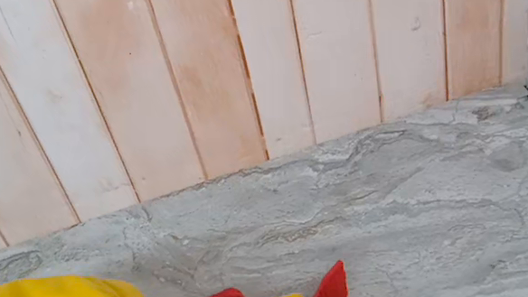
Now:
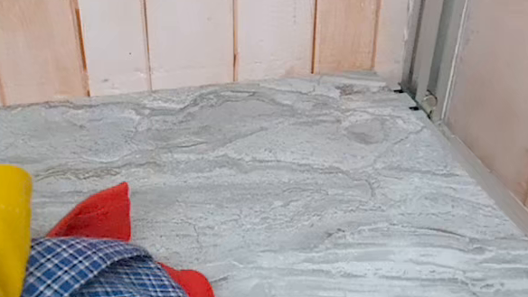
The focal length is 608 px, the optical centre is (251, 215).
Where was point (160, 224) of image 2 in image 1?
[360, 274]
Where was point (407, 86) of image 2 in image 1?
out of view
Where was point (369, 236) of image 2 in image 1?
[525, 264]
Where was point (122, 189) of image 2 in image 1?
[339, 266]
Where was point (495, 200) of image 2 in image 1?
out of view
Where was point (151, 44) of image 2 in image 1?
[312, 105]
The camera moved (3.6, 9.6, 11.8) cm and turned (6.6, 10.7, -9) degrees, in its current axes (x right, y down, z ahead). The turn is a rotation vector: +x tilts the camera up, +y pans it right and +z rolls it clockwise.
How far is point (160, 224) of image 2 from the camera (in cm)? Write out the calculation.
In image 1: (360, 274)
Lens distortion: small
With the camera's turn undone = (360, 274) rotated by (-6.6, -10.7, 9) degrees = (231, 352)
Parallax in y = 352 - 224 = 128 px
Pixels from centre = 352 - 215 = 137 px
Depth = (focal length × move down - pixels from centre × move ahead) / parallax = (608 × 9.6 - 137 × 11.8) / 128 = (5836.8 - 1616.6) / 128 = 4220.2 / 128 = 33.0 cm
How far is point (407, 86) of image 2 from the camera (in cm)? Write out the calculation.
In image 1: out of view, so can't triangulate
Depth ≈ 52.4 cm
